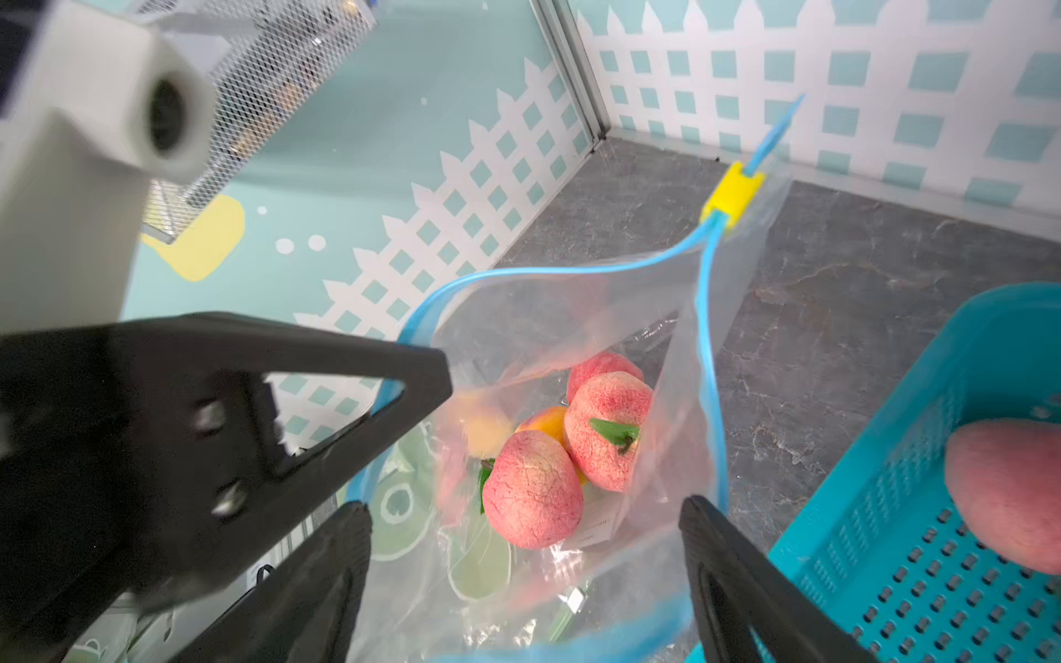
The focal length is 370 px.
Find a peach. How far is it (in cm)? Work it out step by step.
Pixel: (613, 399)
Edge pixels: (565, 417), (639, 437)
Size in the image = sqrt((639 - 565)^2 + (437 - 417)^2) = 77 px
True size ≈ 5.5 cm
Distance = focal length * true size / size in the image = 370 * 5.5 / 77 = 26.4 cm
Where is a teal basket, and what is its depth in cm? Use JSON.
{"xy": [878, 551], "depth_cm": 24.4}
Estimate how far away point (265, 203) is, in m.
0.454
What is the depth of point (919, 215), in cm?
33.1
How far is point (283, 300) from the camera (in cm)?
51.4
